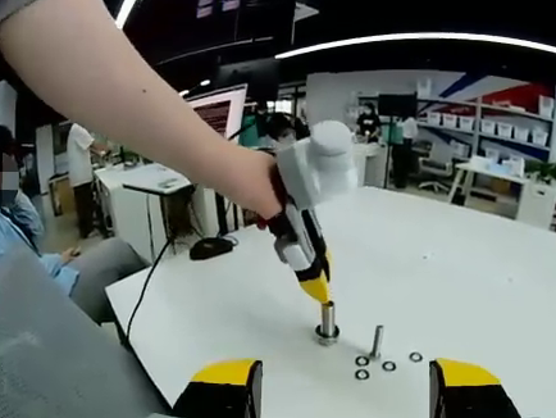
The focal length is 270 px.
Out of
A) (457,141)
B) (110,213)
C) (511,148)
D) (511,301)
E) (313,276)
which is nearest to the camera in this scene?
(313,276)

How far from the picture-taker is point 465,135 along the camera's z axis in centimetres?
418.2

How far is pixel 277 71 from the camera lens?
1.86 m

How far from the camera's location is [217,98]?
0.84 metres

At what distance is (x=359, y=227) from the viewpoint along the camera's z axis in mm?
775

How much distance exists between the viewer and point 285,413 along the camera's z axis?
24.3cm

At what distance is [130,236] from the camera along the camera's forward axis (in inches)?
74.38

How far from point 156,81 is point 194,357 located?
0.34 m

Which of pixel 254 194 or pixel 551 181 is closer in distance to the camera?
pixel 254 194

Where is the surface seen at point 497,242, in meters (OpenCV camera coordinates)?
(0.661, 0.087, 0.618)

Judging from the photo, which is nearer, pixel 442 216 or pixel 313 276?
pixel 313 276

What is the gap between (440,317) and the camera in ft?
1.20

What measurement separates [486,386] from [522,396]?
1.040 ft

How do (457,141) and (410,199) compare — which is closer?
(410,199)

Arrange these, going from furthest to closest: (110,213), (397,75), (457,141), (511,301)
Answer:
(397,75) → (457,141) → (110,213) → (511,301)

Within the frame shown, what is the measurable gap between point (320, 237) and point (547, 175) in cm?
346.7

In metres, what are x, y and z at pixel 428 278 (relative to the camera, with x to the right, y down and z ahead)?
(0.309, 0.142, 0.482)

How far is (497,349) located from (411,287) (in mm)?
214

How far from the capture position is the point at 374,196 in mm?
1106

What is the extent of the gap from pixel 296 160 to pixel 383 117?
4.71 meters

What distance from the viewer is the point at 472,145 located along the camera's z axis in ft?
13.47

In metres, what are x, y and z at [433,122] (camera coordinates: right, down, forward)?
(3.023, -1.866, 4.623)

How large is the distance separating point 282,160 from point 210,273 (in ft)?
1.27
